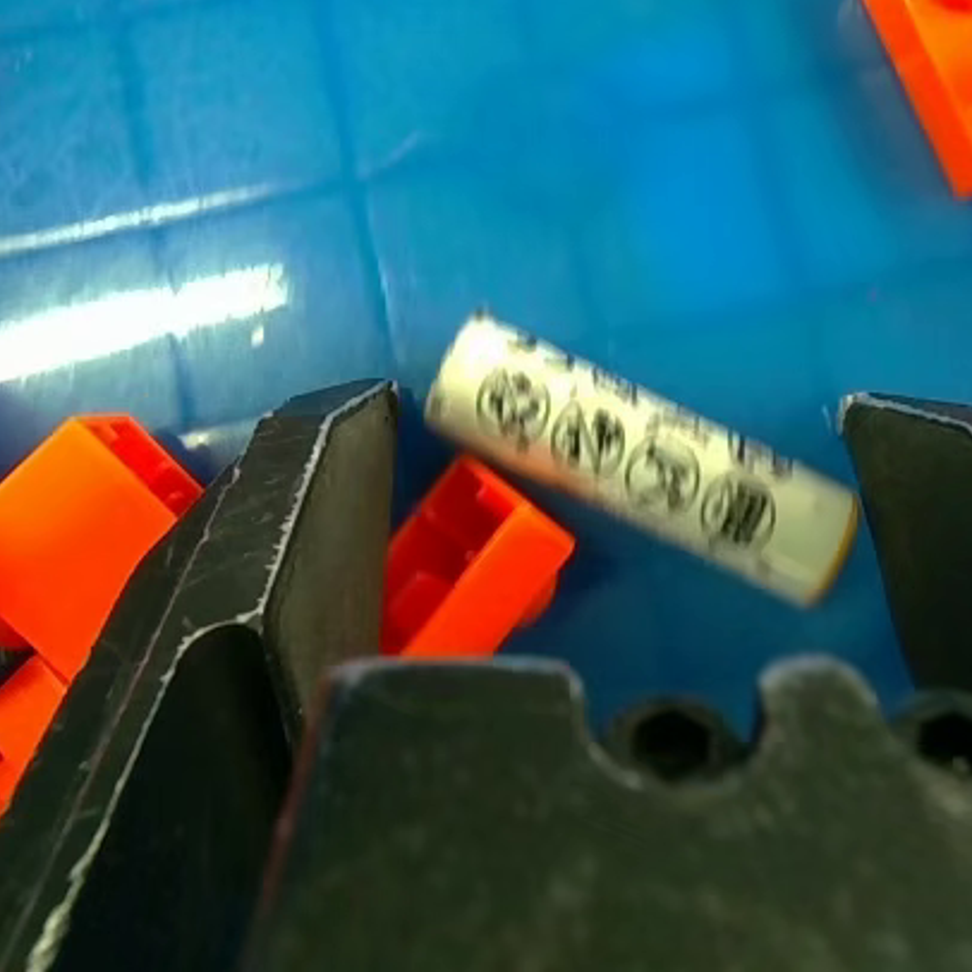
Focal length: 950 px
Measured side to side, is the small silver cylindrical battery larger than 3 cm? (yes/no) no
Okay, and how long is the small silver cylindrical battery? approx. 4.7 cm
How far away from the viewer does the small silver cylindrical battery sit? approx. 10.1 cm
